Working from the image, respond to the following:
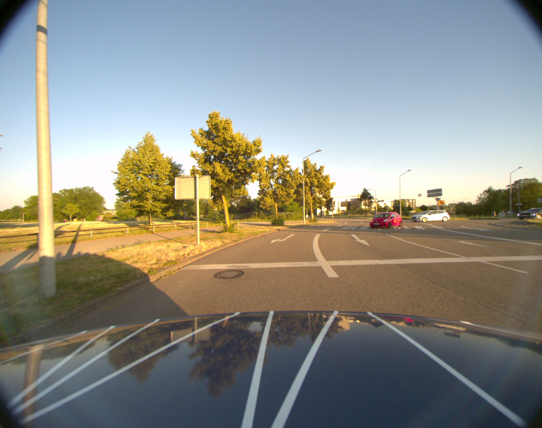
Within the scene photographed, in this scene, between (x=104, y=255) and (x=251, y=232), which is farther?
(x=251, y=232)

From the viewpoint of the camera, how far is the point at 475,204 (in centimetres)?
4935

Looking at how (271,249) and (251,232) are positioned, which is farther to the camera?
(251,232)

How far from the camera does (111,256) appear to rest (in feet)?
25.1

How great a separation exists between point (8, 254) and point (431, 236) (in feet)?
67.4

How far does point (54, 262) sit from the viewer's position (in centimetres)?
707

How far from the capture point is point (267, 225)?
86.7ft

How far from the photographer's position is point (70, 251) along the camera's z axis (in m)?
8.87

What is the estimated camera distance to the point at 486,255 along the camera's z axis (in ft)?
20.6

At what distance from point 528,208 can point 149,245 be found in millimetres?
131395

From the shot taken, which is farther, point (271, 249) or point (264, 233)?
point (264, 233)

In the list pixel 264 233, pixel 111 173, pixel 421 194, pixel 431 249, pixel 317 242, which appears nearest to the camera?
pixel 431 249

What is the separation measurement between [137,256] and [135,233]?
33.6ft

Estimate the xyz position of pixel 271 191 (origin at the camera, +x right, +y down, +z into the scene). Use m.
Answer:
(-0.11, -2.84, 22.29)

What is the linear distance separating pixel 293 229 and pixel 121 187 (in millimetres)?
15683

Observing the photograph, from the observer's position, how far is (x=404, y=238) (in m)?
10.6

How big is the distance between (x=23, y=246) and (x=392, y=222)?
2491cm

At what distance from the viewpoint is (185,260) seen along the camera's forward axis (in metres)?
6.79

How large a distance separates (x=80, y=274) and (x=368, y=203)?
83405mm

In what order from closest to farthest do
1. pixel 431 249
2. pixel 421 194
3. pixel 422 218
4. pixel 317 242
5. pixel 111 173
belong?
1. pixel 431 249
2. pixel 317 242
3. pixel 111 173
4. pixel 422 218
5. pixel 421 194

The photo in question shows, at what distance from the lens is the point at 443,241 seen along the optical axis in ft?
30.6

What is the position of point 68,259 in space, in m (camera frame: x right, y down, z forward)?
(-8.13, 1.71, 7.60)

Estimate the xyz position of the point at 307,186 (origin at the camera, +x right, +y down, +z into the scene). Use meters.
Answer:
(5.47, -4.59, 29.53)
